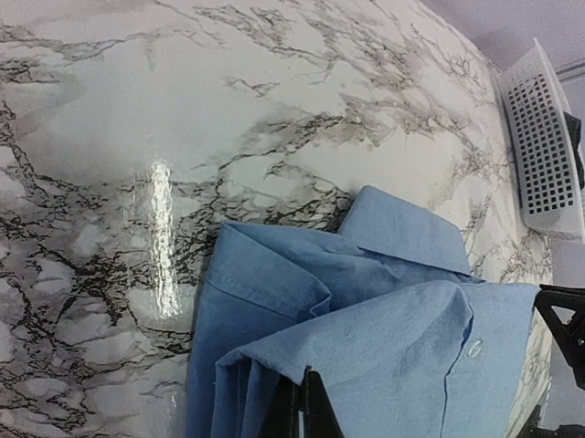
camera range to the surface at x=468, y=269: 233 mm
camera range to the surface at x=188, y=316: 134 mm
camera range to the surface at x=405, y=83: 254 mm
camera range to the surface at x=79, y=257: 110 mm
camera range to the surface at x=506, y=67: 484 mm
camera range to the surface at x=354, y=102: 211 mm
